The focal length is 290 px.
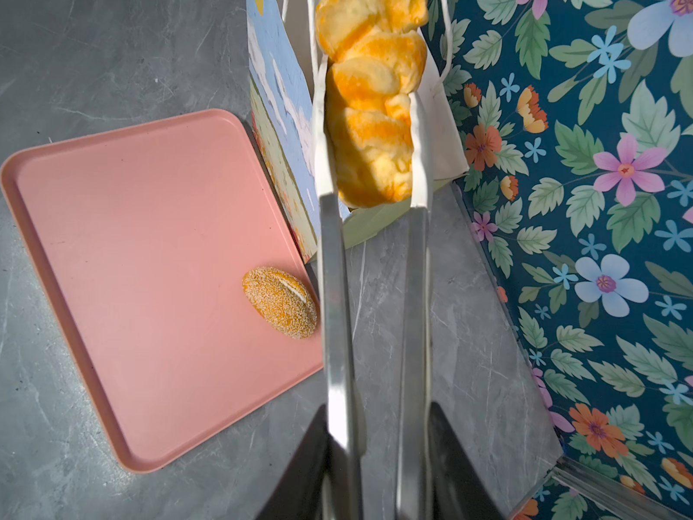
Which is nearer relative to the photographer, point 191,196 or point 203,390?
point 203,390

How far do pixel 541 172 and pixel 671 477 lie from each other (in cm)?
45.8

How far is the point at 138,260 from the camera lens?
0.40 meters

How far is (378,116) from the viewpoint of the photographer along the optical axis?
0.374 ft

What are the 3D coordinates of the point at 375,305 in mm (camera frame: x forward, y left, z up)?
(474, -52, -68)

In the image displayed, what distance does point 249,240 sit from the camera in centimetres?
43.6

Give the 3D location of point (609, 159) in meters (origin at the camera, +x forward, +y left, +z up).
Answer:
(0.324, -0.325, 0.116)

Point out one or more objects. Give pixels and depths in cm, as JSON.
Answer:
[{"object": "glazed lattice-topped pastry", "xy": [373, 113], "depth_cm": 11.4}, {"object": "pink tray", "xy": [143, 269], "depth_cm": 40.0}]

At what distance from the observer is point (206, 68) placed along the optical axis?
1.500 feet

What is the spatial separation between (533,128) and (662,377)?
36.3 centimetres

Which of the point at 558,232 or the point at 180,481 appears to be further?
the point at 558,232

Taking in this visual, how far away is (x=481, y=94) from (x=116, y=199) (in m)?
0.55

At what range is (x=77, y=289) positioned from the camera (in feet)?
1.25

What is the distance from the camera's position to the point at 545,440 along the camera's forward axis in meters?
0.52

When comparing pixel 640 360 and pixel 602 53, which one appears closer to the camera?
pixel 602 53

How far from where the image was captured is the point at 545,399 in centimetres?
54.3

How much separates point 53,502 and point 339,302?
472 mm

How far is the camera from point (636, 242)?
0.33 meters
